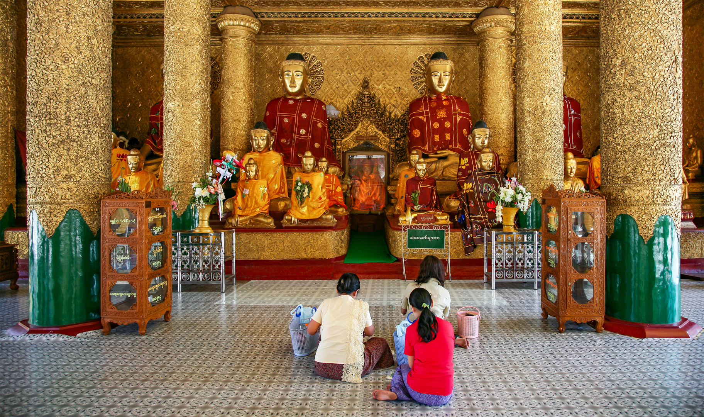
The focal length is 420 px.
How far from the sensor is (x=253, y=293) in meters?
5.05

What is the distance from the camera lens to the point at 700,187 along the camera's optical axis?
7559mm

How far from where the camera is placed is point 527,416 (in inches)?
87.0

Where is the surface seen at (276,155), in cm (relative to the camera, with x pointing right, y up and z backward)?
(-132, 92, -734)

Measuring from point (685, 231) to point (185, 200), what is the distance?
23.7 feet

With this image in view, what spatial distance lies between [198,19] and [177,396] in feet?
18.2

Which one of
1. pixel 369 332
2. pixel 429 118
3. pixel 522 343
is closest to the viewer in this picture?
pixel 369 332

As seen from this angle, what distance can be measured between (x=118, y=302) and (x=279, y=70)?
7.35 meters

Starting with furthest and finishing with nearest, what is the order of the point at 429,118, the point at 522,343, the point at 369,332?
1. the point at 429,118
2. the point at 522,343
3. the point at 369,332

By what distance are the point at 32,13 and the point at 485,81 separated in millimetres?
7546

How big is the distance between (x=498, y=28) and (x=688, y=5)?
145 inches

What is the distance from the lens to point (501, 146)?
329 inches

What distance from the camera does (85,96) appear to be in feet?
11.8

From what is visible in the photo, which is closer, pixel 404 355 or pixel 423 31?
pixel 404 355

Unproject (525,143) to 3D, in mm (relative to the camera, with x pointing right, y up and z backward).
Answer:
(2487, 938, -6004)

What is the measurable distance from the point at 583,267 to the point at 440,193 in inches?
190

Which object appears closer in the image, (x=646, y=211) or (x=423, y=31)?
(x=646, y=211)

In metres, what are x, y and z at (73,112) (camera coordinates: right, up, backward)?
(-2.36, 0.82, -3.55)

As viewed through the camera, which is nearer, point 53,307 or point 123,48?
point 53,307

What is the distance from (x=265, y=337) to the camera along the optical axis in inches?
136

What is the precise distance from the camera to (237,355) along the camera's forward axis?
10.1ft

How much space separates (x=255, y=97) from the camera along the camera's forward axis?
31.9ft

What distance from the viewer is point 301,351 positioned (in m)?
3.03
